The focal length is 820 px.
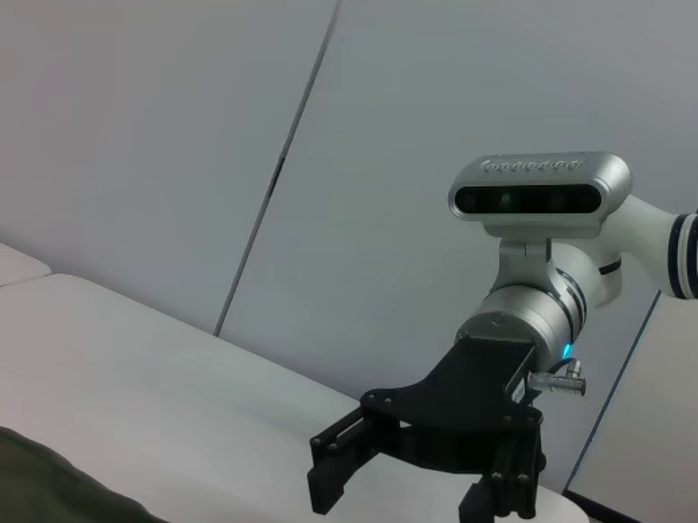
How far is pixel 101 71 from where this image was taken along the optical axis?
843mm

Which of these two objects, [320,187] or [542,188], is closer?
[542,188]

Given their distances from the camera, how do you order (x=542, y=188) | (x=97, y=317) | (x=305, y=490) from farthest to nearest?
(x=97, y=317) > (x=305, y=490) > (x=542, y=188)

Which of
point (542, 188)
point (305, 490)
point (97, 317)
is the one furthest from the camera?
point (97, 317)

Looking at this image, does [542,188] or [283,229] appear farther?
[283,229]

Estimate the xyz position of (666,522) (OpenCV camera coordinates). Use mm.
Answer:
(819, 676, 2179)

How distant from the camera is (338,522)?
57.8cm

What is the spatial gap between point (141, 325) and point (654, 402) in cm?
168.2

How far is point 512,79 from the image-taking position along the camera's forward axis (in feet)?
2.571

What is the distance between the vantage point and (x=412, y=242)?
81.7 centimetres

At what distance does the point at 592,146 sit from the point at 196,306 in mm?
427

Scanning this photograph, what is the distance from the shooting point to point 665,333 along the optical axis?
210.2cm

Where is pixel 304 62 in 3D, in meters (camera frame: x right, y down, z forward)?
(-0.045, -0.199, 0.811)

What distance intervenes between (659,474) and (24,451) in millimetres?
2000

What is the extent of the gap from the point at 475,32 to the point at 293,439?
1.362 feet

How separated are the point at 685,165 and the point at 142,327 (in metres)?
0.535

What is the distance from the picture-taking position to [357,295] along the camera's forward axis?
0.833 m

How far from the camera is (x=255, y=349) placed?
0.855 meters

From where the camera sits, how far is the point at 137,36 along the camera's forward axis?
83.3 cm

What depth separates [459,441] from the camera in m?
0.406

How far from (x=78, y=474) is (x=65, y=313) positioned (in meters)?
0.300

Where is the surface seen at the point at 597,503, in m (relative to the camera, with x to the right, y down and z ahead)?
(0.650, 0.635, 2.195)

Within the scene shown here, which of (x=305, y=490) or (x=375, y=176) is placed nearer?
(x=305, y=490)
